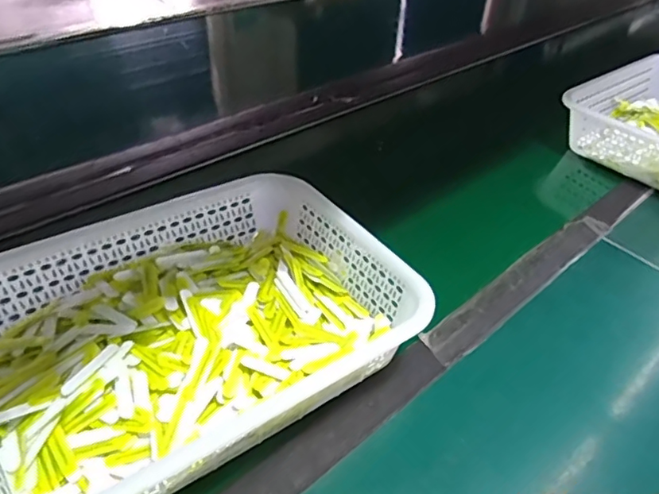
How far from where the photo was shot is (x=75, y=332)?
0.47 m

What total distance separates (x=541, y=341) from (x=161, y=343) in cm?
35.1

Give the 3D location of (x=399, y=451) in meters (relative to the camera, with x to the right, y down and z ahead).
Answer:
(0.057, 0.168, 0.418)

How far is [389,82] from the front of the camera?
1.84 meters

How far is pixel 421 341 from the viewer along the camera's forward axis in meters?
0.51

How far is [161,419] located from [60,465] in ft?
0.24

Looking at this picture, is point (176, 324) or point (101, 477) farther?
point (176, 324)

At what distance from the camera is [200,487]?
401mm

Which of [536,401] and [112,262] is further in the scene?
[112,262]

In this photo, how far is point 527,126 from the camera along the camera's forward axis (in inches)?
74.14

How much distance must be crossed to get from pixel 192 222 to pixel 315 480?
28.6cm

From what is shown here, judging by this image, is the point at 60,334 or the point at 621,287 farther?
the point at 621,287

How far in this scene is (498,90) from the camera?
1902 millimetres

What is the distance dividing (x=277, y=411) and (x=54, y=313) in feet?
0.72

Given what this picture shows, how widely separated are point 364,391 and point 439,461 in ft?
0.29

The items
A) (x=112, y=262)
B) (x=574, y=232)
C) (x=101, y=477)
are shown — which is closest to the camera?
(x=101, y=477)

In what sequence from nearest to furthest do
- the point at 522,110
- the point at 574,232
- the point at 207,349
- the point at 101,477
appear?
the point at 101,477 → the point at 207,349 → the point at 574,232 → the point at 522,110

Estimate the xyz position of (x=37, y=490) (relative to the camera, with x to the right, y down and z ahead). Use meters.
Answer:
(-0.200, 0.170, 0.380)

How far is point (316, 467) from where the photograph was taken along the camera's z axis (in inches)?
16.31

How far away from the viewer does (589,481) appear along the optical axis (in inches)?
15.86

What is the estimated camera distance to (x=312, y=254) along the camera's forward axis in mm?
568

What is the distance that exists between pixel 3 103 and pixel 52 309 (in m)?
0.70

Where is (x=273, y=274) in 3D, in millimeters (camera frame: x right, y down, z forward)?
(-53, 29, 537)
